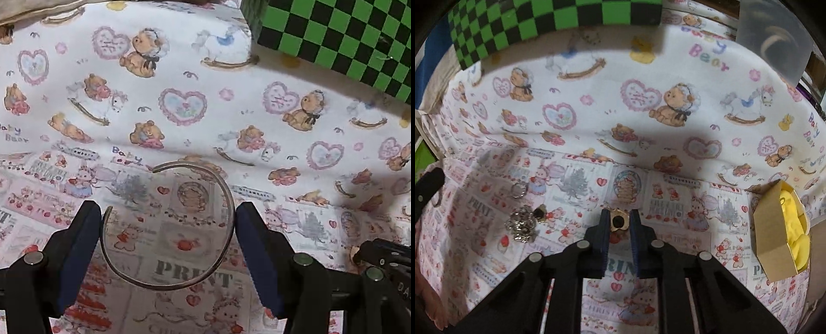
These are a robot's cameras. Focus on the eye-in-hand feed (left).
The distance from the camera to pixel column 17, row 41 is 0.160 m.
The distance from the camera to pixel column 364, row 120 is 0.194 m.
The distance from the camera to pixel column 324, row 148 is 0.214 m.
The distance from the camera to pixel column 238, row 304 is 0.162 m.
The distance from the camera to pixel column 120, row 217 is 0.193 m.
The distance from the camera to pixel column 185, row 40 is 0.165 m.
